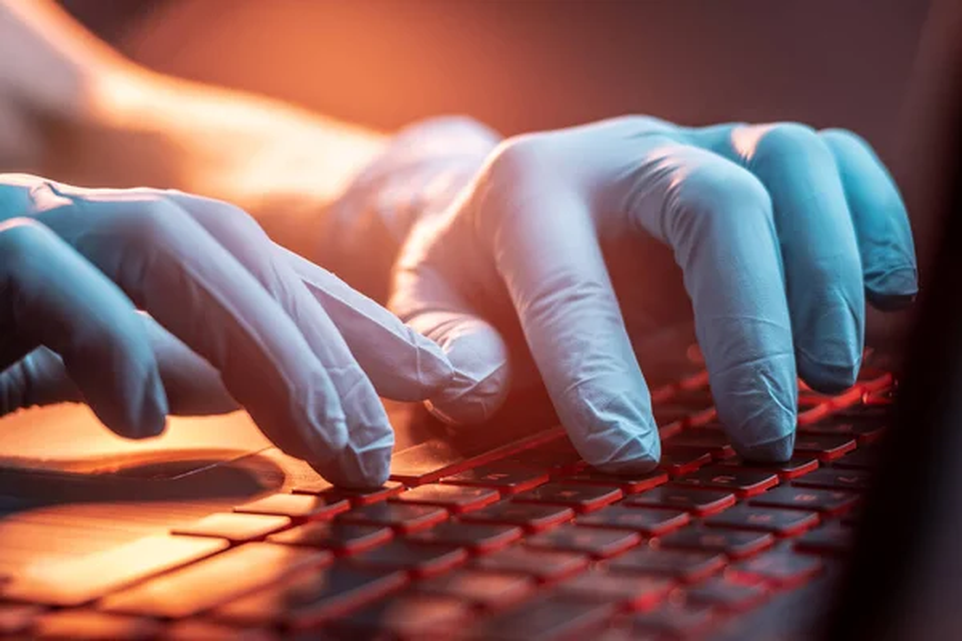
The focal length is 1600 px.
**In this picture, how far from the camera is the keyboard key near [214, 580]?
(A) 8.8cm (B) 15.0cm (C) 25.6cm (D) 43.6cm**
(C) 25.6cm

